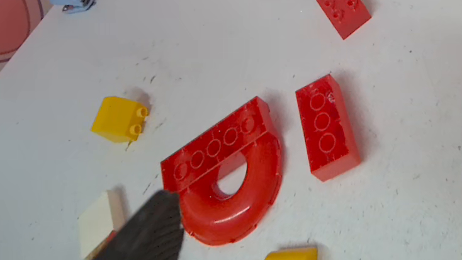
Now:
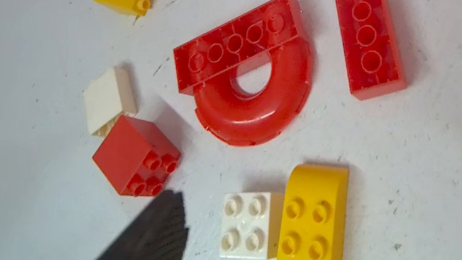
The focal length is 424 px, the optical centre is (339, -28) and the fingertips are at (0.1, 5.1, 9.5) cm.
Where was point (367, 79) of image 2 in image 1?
[324, 158]
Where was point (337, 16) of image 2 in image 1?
[298, 109]
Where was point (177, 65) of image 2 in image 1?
[163, 176]
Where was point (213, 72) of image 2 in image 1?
[195, 177]
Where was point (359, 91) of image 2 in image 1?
[318, 170]
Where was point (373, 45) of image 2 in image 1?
[328, 128]
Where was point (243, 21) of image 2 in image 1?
[220, 127]
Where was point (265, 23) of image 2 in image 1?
[239, 126]
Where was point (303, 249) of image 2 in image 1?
out of view
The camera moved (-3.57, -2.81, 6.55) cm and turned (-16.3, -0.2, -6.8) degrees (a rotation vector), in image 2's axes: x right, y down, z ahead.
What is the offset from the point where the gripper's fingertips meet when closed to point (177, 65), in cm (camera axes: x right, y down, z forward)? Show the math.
In image 1: (163, 176)
Lens distortion: small, but non-square pixels can throw off triangulation
Depth by eye: about 30.8 cm
Right of the camera: about -11.8 cm
Down from the camera: about 6.2 cm
Offset = (right, down, depth) - fingertips = (-11.8, 6.2, 30.8) - (0.1, 5.1, 9.5) = (-11.9, 1.1, 21.3) cm
Between the fingers? no
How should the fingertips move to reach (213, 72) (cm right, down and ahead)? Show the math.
In image 1: (195, 177)
Lens distortion: small, but non-square pixels can throw off triangulation
Depth by eye: about 30.4 cm
Right of the camera: about -9.0 cm
Down from the camera: about 6.7 cm
Offset = (right, down, depth) - fingertips = (-9.0, 6.7, 30.4) - (0.1, 5.1, 9.5) = (-9.1, 1.6, 20.9) cm
Between the fingers? no
